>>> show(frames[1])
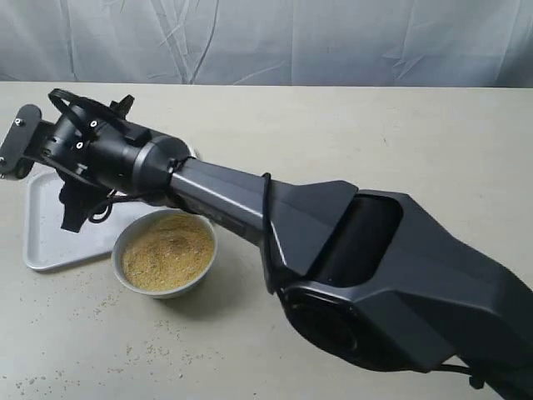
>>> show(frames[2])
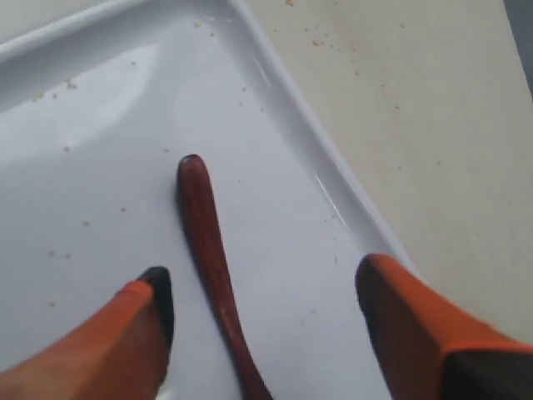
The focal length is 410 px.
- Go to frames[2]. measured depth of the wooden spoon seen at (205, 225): 18 centimetres
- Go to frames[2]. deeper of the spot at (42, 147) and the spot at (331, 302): the spot at (331, 302)
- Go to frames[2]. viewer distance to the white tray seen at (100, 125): 17 centimetres
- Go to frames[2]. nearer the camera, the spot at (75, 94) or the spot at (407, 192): the spot at (75, 94)
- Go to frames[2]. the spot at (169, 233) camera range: 18 centimetres
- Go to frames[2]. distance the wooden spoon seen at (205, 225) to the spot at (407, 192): 14 centimetres
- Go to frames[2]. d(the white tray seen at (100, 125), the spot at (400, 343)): 14 centimetres
